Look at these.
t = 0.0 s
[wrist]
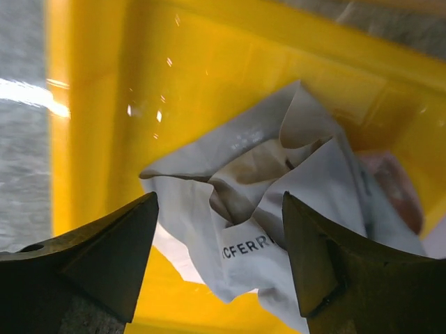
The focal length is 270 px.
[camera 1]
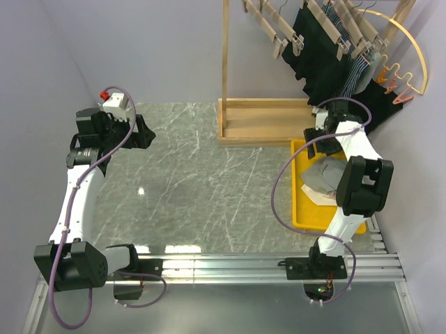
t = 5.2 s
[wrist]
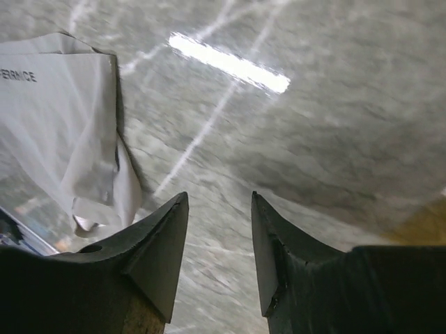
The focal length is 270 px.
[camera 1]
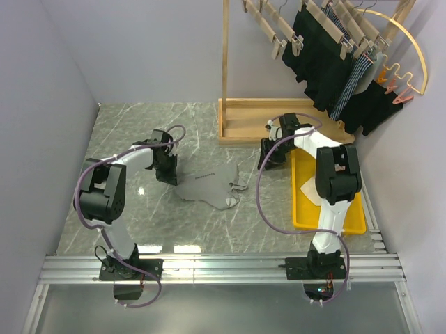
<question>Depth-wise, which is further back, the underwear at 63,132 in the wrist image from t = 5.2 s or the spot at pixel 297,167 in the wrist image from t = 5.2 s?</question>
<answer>The underwear at 63,132 in the wrist image from t = 5.2 s</answer>
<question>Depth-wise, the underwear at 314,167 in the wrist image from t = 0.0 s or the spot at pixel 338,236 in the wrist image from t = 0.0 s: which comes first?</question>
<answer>The spot at pixel 338,236 in the wrist image from t = 0.0 s</answer>
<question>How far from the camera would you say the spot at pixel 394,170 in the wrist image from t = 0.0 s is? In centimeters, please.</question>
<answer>Approx. 19.0 centimetres</answer>
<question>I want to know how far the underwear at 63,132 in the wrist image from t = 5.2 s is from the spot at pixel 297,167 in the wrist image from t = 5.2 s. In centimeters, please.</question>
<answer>Approx. 20.9 centimetres</answer>
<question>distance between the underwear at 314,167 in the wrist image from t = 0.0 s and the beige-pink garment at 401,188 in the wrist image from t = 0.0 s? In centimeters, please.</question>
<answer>Approx. 7.2 centimetres</answer>
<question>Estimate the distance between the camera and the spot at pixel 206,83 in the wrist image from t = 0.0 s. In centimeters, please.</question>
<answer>Approx. 19.3 centimetres</answer>
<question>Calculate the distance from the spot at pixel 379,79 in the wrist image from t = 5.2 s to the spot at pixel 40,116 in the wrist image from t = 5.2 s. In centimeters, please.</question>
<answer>Approx. 26.9 centimetres</answer>
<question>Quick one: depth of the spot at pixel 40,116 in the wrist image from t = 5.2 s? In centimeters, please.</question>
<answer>Approx. 24.6 centimetres</answer>
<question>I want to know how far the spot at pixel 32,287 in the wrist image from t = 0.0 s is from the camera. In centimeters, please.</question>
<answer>Approx. 5.7 centimetres</answer>
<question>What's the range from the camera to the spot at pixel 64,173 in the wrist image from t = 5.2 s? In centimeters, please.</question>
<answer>Approx. 27.8 centimetres</answer>
